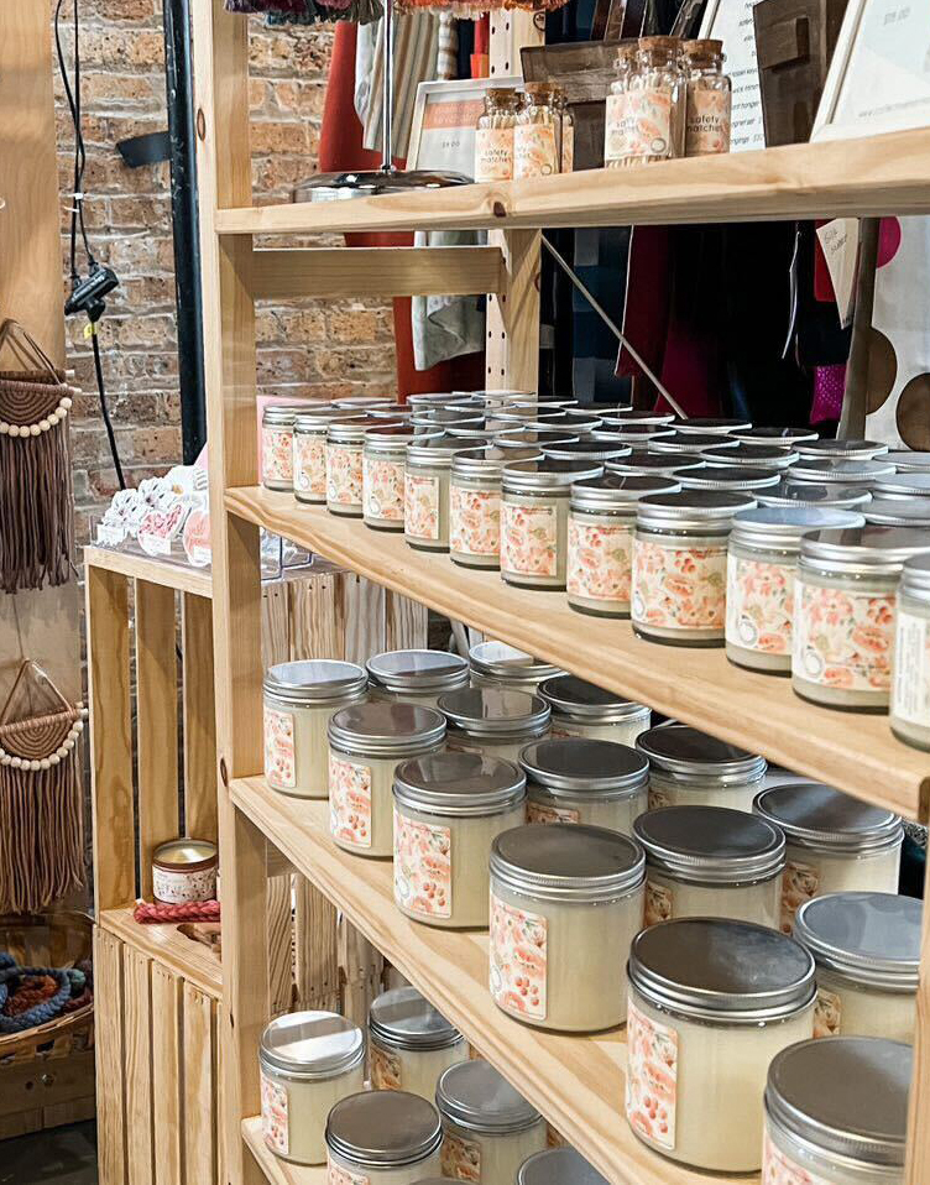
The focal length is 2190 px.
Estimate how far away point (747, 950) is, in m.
1.081
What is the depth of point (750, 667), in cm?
100.6
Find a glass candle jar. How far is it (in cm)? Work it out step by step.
Pixel: (710, 1034)
Edge pixels: (688, 1163), (730, 920)
Apparent span = √((730 − 688)² + (1163 − 920)²) = 247 px
True span ≈ 11.8 cm
Depth = focal length × true span ÷ apparent span = 2190 × 11.8 ÷ 247 = 104.6 cm
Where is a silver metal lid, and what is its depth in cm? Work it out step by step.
Pixel: (721, 970)
Edge pixels: (630, 958), (813, 982)
Apparent span = √((813 − 630)² + (982 − 958)²) = 185 px
True span ≈ 9.0 cm
Depth = focal length × true span ÷ apparent span = 2190 × 9.0 ÷ 185 = 106.5 cm
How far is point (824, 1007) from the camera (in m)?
1.094
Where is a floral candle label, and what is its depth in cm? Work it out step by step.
Pixel: (652, 1078)
Edge pixels: (631, 1000), (659, 1147)
Apparent span = √((659 − 631)² + (1147 − 1000)²) = 150 px
True span ≈ 7.2 cm
Depth = focal length × true span ÷ apparent span = 2190 × 7.2 ÷ 150 = 105.1 cm
